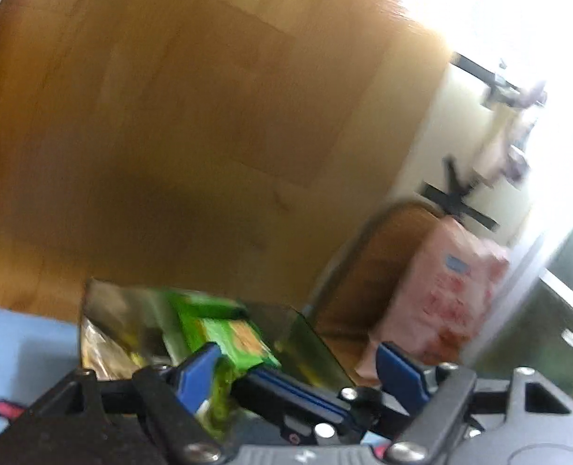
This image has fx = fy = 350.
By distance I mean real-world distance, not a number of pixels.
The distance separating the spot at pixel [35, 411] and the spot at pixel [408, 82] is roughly 37 cm.
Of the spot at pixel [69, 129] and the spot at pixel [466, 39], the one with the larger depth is the spot at pixel [466, 39].
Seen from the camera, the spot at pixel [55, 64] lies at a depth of 21 cm.
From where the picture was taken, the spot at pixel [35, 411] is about 6 cm away.
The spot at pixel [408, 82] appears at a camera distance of 32 cm.
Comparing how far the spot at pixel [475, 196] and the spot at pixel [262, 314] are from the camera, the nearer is the spot at pixel [262, 314].
